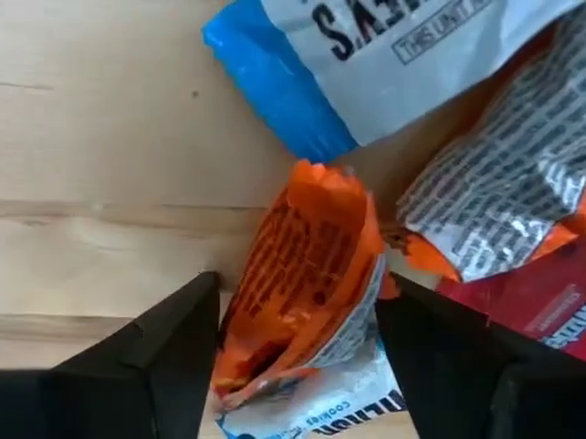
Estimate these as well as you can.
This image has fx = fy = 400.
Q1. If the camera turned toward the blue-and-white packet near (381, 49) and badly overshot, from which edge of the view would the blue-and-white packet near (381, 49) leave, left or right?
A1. Left.

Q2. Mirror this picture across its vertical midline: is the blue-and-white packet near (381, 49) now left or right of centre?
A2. Left.

